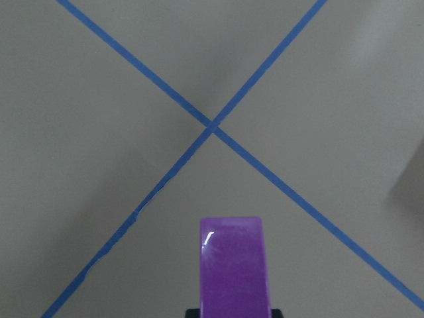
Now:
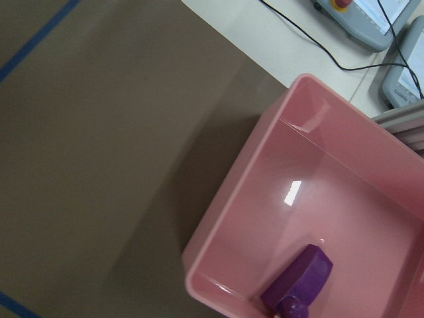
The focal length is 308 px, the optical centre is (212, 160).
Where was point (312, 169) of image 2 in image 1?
out of view
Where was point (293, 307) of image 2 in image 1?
out of view
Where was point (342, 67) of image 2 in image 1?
out of view
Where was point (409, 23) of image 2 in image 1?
out of view
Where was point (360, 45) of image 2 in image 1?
out of view
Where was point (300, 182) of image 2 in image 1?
out of view
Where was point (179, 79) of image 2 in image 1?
out of view
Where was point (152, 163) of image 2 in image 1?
out of view
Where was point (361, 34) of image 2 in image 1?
out of view
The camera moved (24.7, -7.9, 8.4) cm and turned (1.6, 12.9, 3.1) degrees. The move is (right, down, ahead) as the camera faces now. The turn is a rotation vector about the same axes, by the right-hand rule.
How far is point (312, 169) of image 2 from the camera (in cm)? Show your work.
Same point in image 1: out of view, so can't triangulate
Depth by eye: about 41.3 cm
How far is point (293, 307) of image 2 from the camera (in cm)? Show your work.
Same point in image 1: out of view, so can't triangulate
Depth by eye: about 33.3 cm
